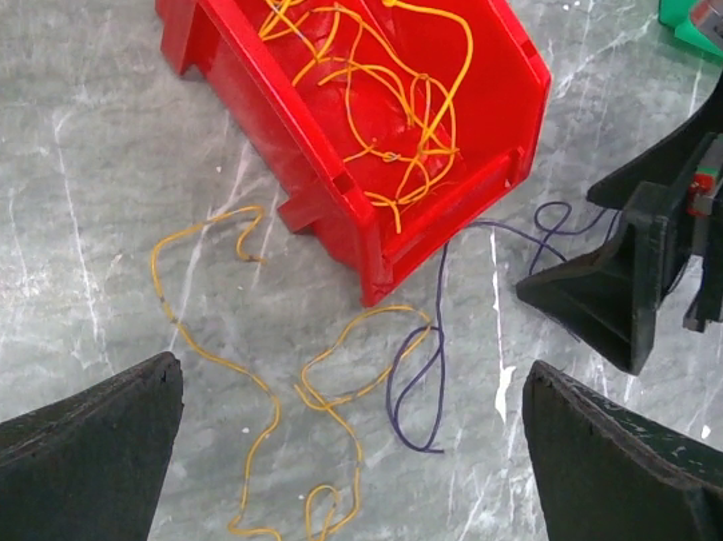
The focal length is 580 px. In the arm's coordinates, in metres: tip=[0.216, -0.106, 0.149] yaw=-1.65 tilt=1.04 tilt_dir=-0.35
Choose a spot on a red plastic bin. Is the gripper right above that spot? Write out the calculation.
Red plastic bin: pixel (289, 115)
Where the gripper would land: (240, 360)
Error right in the image ≈ -0.003 m
Error up in the image ≈ 0.090 m
Image right, in the arm's axes = (cos(yaw), sin(yaw)) = (cos(-1.65), sin(-1.65)) = (-0.079, -0.997)
Image up, in the arm's axes = (-sin(yaw), cos(yaw)) = (0.997, -0.079)
Move = error right · image right + error up · image up = -0.003 · (-0.079, -0.997) + 0.090 · (0.997, -0.079) = (0.090, -0.004) m
Target = tip + move = (0.216, -0.106) + (0.090, -0.004) = (0.306, -0.110) m
Distance to move = √(0.090² + (-0.004)²) = 0.090 m
Lined up (within 0.02 m)? 0.090 ≥ 0.02, so no
